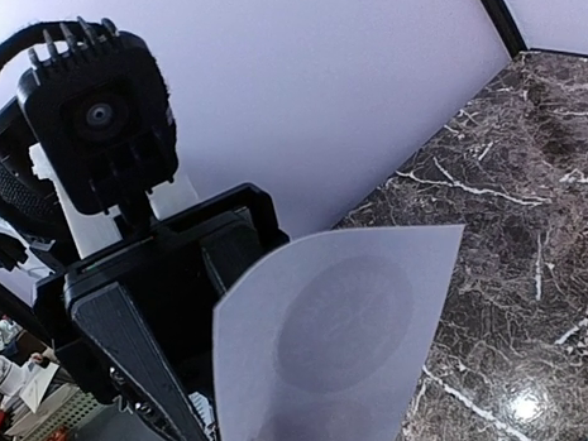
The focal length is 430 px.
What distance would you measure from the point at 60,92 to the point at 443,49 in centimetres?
74.4

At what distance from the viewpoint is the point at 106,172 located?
0.380 feet

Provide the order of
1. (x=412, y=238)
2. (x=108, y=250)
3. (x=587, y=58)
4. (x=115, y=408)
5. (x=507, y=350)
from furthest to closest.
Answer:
(x=115, y=408)
(x=587, y=58)
(x=507, y=350)
(x=108, y=250)
(x=412, y=238)

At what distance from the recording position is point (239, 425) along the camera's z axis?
3.23 inches

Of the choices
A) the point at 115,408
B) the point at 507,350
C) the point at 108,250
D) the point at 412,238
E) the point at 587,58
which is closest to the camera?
the point at 412,238

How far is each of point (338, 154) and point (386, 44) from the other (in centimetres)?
20.5

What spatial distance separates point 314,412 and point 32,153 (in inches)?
6.51

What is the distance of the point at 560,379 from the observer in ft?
1.022

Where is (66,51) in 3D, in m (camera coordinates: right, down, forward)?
(-0.056, -0.043, 0.093)

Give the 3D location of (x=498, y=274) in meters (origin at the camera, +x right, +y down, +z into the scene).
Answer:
(0.223, 0.056, 0.434)

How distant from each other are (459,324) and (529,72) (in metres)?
0.469

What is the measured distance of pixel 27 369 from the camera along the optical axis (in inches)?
43.53

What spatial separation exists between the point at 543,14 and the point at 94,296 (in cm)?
79.2

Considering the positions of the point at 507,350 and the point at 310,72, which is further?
the point at 310,72

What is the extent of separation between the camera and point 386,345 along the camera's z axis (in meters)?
0.100

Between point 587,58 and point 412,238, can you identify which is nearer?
point 412,238

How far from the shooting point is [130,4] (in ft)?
1.775

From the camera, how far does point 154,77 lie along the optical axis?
0.107 metres

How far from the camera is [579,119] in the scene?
493 mm

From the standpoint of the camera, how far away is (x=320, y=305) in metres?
0.093

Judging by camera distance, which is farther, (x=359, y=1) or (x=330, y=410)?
(x=359, y=1)

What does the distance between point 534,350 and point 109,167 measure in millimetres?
385

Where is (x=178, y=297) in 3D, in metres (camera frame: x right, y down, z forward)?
(-0.042, 0.028, 0.152)
